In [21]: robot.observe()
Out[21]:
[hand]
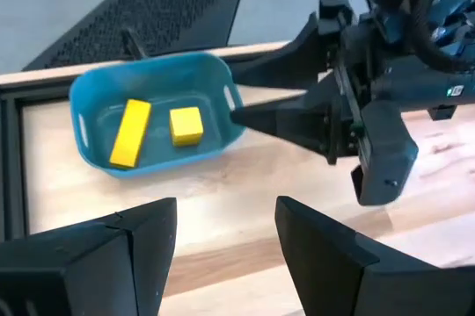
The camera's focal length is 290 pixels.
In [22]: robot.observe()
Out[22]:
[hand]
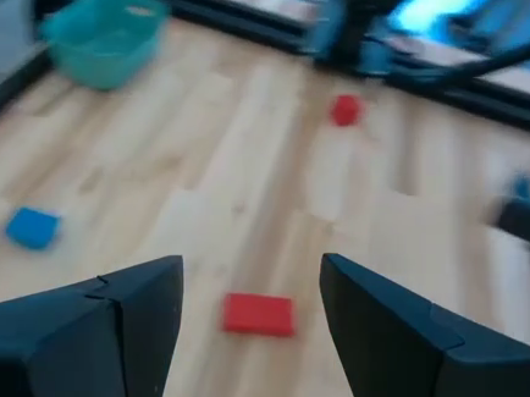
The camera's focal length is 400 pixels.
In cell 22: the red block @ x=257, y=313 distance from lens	343 millimetres.
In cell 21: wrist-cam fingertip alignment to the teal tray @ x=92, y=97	Left by 122 millimetres and up by 16 millimetres.
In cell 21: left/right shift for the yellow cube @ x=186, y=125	Left by 25 millimetres.
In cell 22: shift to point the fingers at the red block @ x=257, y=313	Right by 25 millimetres and down by 150 millimetres.
